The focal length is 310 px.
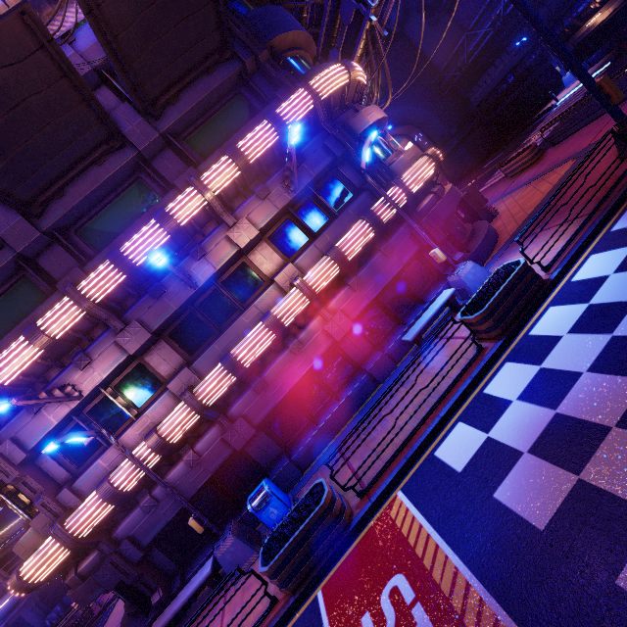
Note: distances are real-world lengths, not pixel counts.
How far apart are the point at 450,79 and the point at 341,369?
3902 centimetres

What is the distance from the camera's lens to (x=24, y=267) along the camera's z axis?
10.4 meters

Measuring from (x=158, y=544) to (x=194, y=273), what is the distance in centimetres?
919

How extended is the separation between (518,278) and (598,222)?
9.35ft

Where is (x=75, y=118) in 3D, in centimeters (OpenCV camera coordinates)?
(-691, -568, 912)

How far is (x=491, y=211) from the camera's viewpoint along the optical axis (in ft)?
52.0

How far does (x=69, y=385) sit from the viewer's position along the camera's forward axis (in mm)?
9836

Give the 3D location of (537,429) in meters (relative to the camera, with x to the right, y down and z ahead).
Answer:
(3.90, 2.02, 5.46)

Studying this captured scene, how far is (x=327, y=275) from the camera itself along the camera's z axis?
10633 millimetres

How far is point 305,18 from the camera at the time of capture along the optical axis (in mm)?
16359

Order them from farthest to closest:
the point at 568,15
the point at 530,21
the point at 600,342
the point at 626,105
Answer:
the point at 568,15
the point at 626,105
the point at 530,21
the point at 600,342

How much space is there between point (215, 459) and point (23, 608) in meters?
33.3

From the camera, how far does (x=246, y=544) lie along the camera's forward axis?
910 cm

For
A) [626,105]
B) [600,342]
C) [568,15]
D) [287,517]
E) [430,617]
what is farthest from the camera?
[568,15]

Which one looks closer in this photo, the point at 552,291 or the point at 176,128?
the point at 552,291

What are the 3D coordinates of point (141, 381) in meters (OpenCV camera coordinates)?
(-5.99, 2.37, 10.93)

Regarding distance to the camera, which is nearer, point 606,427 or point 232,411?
point 606,427

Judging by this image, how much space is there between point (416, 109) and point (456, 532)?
43255mm

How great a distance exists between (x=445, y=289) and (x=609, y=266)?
209 inches

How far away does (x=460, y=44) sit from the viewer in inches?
1292

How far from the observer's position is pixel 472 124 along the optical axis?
36.9 meters

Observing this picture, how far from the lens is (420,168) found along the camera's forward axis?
11.6 m

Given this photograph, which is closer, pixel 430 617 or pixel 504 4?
pixel 430 617
